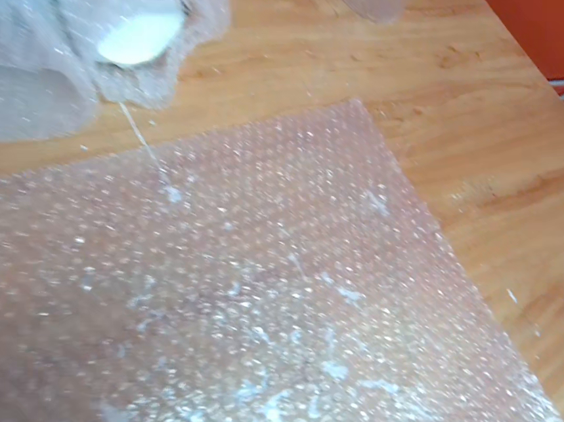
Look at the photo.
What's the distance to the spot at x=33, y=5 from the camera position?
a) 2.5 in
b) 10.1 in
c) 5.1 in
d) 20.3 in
b) 10.1 in
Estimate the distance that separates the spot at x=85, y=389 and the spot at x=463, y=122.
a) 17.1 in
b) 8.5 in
a) 17.1 in
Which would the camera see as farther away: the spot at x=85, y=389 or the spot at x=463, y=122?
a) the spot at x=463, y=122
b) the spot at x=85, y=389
a) the spot at x=463, y=122
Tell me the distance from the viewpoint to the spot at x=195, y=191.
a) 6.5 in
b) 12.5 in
b) 12.5 in
